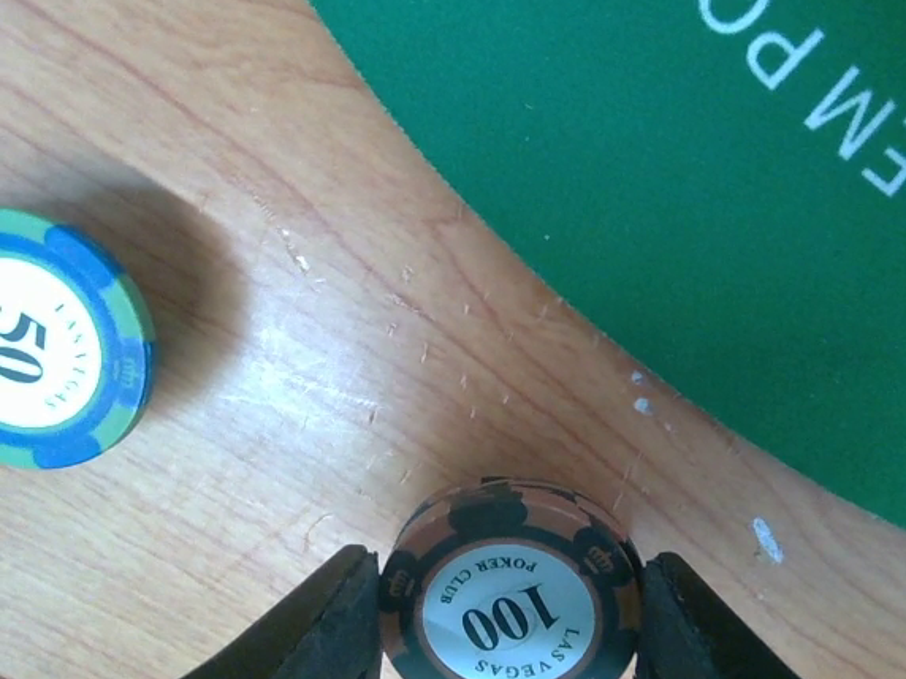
Is pulling the brown chip located at x=512, y=602 to the left in the photo a way to move it away from the green-and-blue chip located at x=56, y=360? -> no
Keeping the brown chip located at x=512, y=602 visible while masking the green-and-blue chip located at x=56, y=360, from which side of the image should a card slide in: right or left? -> left
If the photo were a map with north at the top, would the brown chip located at x=512, y=602 be south of the green-and-blue chip located at x=56, y=360? -> yes
